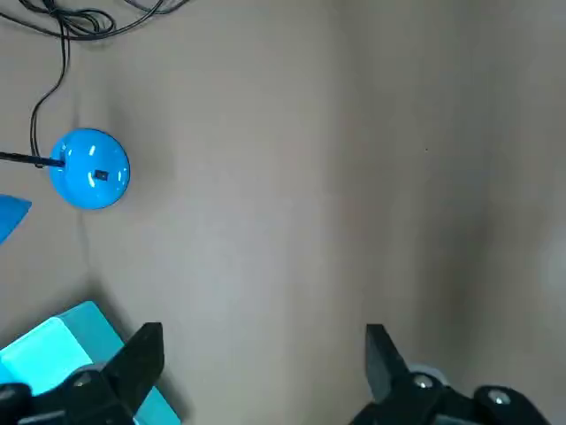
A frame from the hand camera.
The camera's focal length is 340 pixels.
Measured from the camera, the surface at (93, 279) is 0.64 m away.
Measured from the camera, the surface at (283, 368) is 0.66 m away.
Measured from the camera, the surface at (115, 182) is 0.60 m away.
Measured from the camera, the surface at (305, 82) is 0.59 m away.
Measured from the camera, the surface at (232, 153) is 0.61 m away.
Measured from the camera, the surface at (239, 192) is 0.62 m away.
